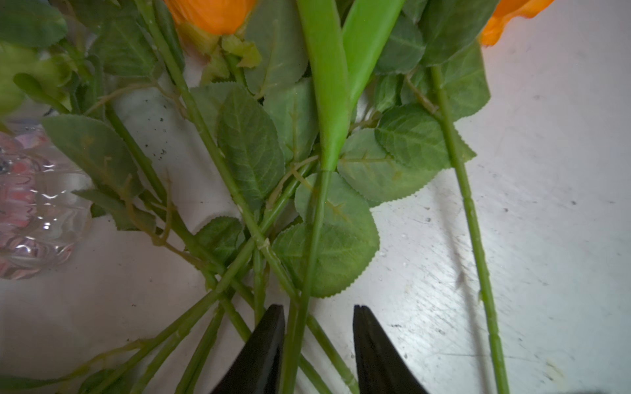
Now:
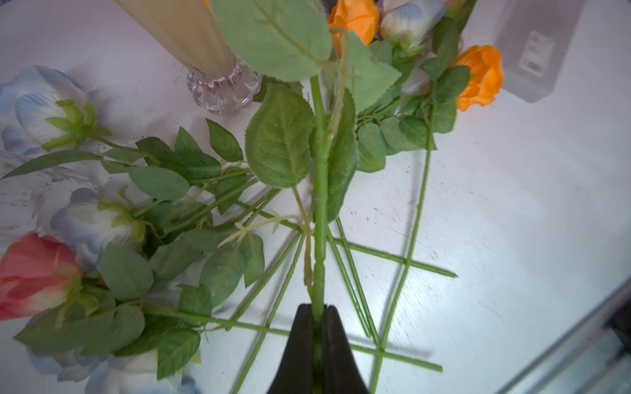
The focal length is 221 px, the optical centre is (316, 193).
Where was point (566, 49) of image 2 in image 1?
out of view
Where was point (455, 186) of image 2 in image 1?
[535, 204]
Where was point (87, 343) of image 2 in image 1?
out of view
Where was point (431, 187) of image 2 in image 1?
[488, 230]
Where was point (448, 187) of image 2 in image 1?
[523, 214]
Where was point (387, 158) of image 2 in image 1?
[378, 211]
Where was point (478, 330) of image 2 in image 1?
out of view
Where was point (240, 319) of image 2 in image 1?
out of view
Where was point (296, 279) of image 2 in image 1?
out of view
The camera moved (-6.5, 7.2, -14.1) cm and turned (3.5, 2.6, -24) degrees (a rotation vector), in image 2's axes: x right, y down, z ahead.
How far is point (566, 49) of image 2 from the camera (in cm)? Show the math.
In image 1: out of view, so can't triangulate
Estimated depth ~ 27.5 cm
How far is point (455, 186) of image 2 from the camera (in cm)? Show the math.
In image 1: (535, 204)
Lens distortion: small
With the camera's turn undone = (535, 204) rotated by (-3.5, -2.6, 24) degrees = (494, 301)
Disparity in y = 301 - 186 = 115 px
Pixels from centre = 301 - 193 = 108 px
Depth = (focal length * move down - pixels from centre * move ahead) / disparity = (221 * 7.2 - 108 * (-14.1)) / 115 = (1591.2 - (-1522.8)) / 115 = 3114 / 115 = 27.1 cm
